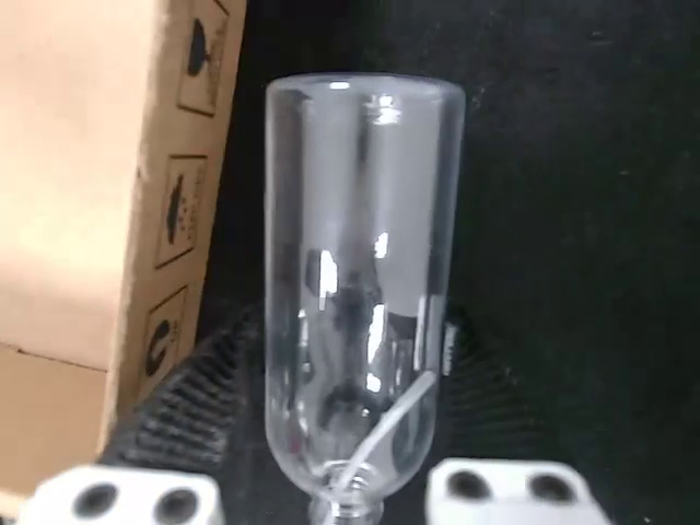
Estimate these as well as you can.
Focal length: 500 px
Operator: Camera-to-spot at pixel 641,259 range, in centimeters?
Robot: 13.0
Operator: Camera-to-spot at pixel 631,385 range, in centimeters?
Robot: 13.7
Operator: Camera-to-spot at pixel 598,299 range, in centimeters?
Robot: 13.3
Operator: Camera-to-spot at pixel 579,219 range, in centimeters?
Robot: 13.0
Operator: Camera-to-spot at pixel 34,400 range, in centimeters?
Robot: 12.7
